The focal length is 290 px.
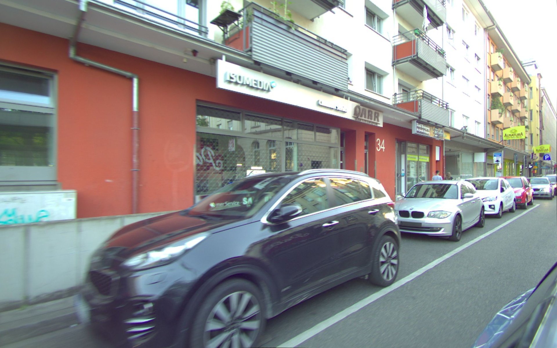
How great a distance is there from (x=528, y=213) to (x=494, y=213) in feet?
7.31

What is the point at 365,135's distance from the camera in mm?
13735

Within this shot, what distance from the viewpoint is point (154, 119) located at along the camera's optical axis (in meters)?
6.59

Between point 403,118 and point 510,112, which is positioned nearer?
point 403,118

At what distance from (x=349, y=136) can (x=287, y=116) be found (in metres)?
4.08

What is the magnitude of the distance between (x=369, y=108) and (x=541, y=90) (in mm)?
64067

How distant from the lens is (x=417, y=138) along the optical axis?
54.0ft

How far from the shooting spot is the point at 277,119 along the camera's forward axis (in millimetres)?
10334

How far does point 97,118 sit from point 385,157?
12089 mm

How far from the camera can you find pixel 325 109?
348 inches

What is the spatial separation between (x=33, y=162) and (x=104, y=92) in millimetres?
1816

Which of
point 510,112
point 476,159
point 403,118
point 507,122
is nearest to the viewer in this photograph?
point 403,118

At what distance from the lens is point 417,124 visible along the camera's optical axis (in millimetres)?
13517

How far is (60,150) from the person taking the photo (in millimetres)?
5434

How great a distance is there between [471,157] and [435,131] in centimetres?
1338

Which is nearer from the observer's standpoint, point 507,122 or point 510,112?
point 507,122

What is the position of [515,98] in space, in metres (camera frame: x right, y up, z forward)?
(28.29, 8.15, 33.81)

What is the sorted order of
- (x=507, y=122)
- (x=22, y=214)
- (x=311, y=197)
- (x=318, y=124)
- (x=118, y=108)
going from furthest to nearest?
1. (x=507, y=122)
2. (x=318, y=124)
3. (x=118, y=108)
4. (x=22, y=214)
5. (x=311, y=197)

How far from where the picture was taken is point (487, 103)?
27665mm

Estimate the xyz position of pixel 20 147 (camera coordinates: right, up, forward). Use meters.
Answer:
(-4.55, 0.40, 5.15)

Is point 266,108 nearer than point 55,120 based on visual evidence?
No

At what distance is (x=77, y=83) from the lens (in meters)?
5.63

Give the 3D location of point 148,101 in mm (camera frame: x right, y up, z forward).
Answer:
(-2843, 1496, 6503)
